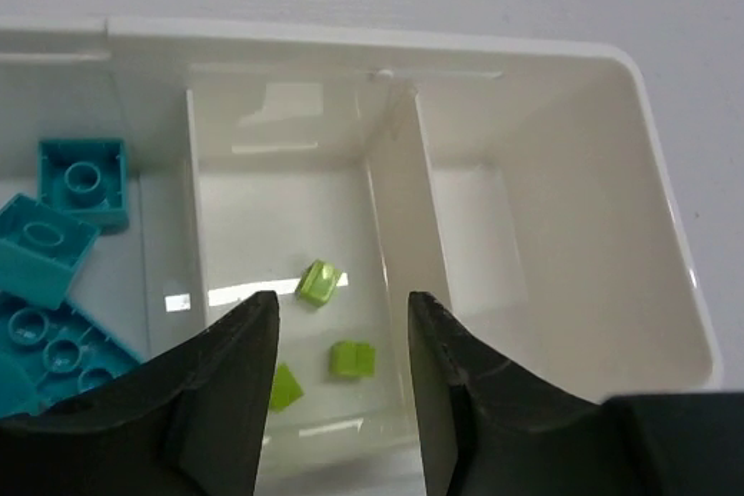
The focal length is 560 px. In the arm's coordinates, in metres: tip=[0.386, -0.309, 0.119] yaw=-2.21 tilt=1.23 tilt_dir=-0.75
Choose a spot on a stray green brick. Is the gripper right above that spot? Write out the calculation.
Stray green brick: pixel (351, 356)
Spot straight below the gripper: (290, 351)
Error right in the image ~ 0.025 m
Error up in the image ~ -0.003 m
Image right, in the arm's axes = (cos(yaw), sin(yaw)) = (cos(-2.21), sin(-2.21)) = (-0.597, -0.803)
Image up, in the arm's axes = (-sin(yaw), cos(yaw)) = (0.803, -0.597)
Move = error right * image right + error up * image up = 0.025 * (-0.597, -0.803) + (-0.003) * (0.803, -0.597) = (-0.017, -0.018) m
Target = tip + move = (0.386, -0.309) + (-0.017, -0.018) = (0.369, -0.327) m
Length of the move = sqrt((-0.017)**2 + (-0.018)**2) = 0.025 m
Lined up (within 0.02 m)? 0.025 >= 0.02, so no
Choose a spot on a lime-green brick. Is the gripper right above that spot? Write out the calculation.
Lime-green brick: pixel (319, 280)
Spot straight below the gripper: (290, 351)
Error right in the image ~ 0.009 m
Error up in the image ~ 0.029 m
Image right, in the arm's axes = (cos(yaw), sin(yaw)) = (cos(-2.21), sin(-2.21)) = (-0.597, -0.803)
Image up, in the arm's axes = (-sin(yaw), cos(yaw)) = (0.803, -0.597)
Move = error right * image right + error up * image up = 0.009 * (-0.597, -0.803) + 0.029 * (0.803, -0.597) = (0.018, -0.025) m
Target = tip + move = (0.386, -0.309) + (0.018, -0.025) = (0.404, -0.334) m
Length of the move = sqrt(0.018**2 + (-0.025)**2) = 0.031 m
Lined up (within 0.02 m)? 0.031 >= 0.02, so no
